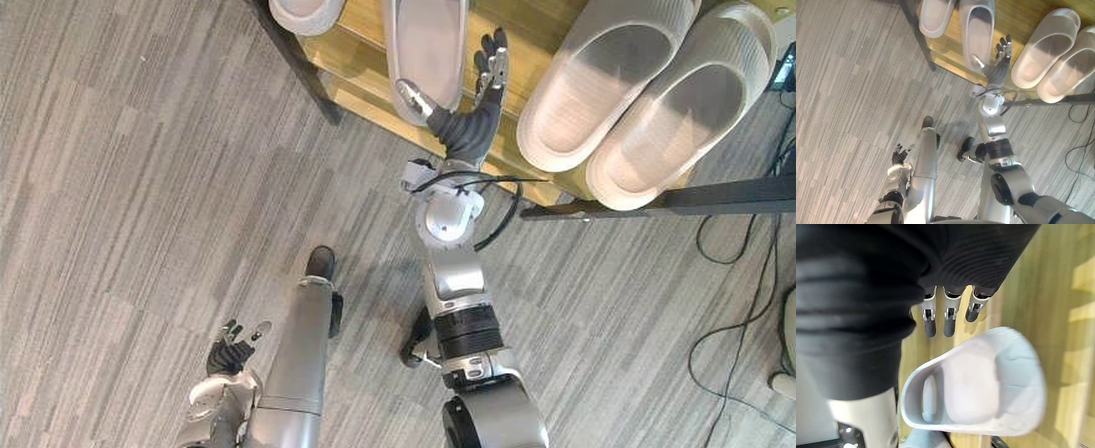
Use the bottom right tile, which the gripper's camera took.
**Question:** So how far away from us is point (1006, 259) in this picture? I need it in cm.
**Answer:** 6.4 cm

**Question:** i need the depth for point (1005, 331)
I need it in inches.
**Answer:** 5.2 in

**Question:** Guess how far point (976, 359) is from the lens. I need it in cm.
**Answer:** 14.3 cm

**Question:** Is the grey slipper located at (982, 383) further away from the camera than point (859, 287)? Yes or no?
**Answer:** Yes

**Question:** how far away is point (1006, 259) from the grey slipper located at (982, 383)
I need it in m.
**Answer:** 0.111 m

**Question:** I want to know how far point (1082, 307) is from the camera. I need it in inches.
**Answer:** 7.5 in

